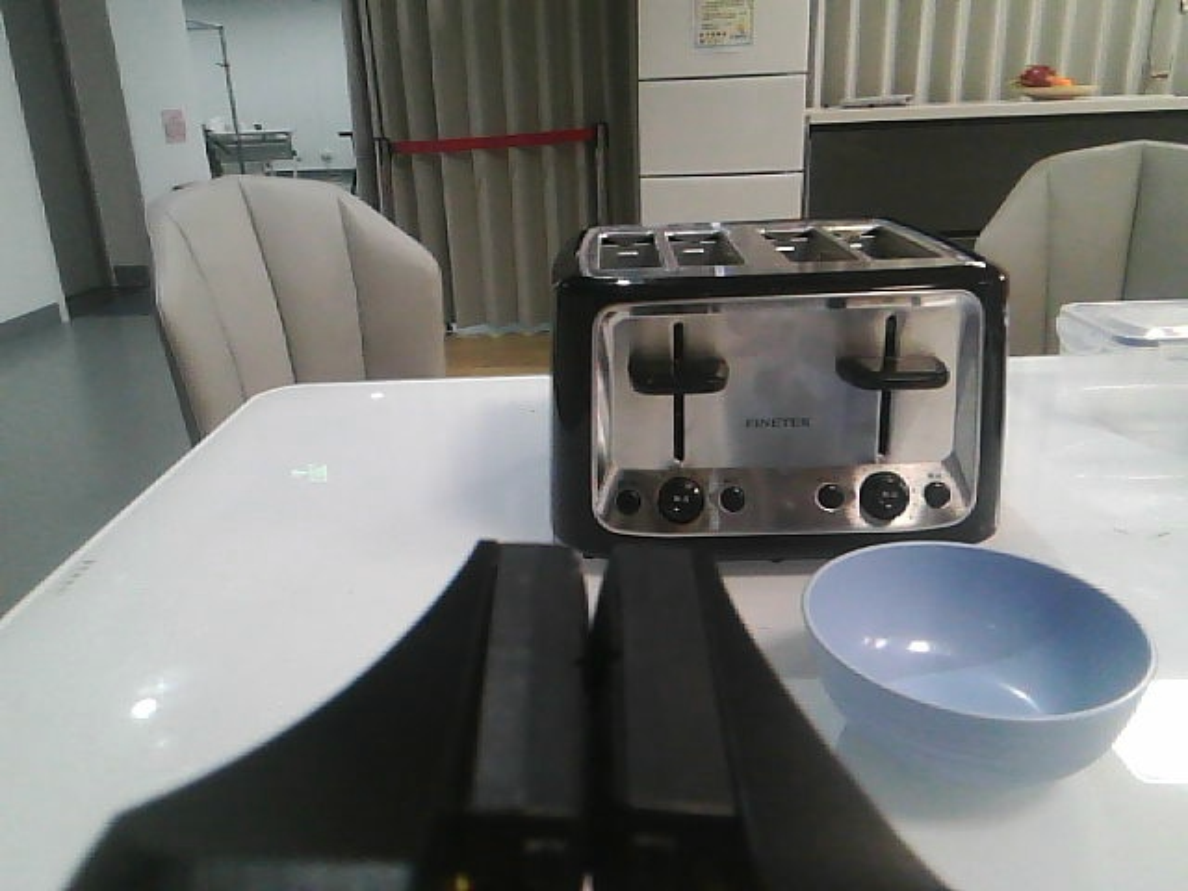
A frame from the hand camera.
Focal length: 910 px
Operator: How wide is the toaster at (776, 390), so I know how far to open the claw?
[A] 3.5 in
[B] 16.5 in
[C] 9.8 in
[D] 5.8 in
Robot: C
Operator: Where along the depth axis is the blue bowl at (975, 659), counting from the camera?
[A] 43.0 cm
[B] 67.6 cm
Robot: A
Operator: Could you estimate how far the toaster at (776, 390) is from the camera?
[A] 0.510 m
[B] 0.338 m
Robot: A
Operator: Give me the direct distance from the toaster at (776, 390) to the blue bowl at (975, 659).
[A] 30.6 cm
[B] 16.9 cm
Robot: B
